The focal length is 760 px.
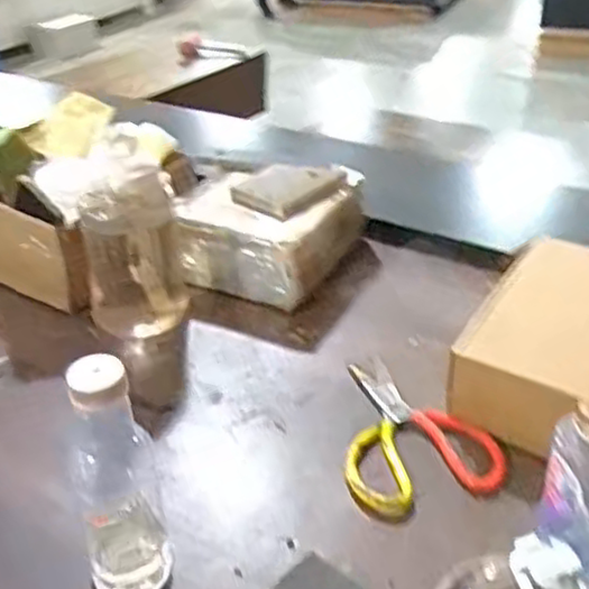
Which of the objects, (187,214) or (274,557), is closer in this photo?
(274,557)

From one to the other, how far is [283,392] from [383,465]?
14.1 cm

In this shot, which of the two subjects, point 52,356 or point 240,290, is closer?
point 52,356

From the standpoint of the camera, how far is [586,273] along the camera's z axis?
0.782 m

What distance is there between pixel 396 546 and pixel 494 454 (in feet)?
0.457

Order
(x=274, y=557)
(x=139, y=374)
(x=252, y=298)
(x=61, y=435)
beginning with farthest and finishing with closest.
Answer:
1. (x=252, y=298)
2. (x=139, y=374)
3. (x=61, y=435)
4. (x=274, y=557)

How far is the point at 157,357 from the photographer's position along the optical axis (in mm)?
869

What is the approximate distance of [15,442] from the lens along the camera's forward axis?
2.461 ft

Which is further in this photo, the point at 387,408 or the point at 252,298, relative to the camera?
the point at 252,298

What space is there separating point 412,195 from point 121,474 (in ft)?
2.715

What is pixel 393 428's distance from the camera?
2.499 feet

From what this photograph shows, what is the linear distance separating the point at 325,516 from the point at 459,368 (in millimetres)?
185

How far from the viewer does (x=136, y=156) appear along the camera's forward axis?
81.8cm

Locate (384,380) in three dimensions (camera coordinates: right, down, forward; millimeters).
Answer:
(93, 89, 810)

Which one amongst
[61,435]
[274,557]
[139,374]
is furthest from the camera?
[139,374]

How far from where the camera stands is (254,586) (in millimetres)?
634

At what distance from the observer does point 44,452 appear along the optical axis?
2.415 feet

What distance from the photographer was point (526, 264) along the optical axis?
0.806m

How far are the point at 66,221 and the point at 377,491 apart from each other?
465 mm

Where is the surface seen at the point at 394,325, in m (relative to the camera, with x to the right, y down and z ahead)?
(0.114, 0.035, 0.883)

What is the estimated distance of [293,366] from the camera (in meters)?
0.851

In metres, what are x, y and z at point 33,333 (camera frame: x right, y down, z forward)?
(-0.308, 0.046, 0.897)

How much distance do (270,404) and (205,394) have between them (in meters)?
0.070
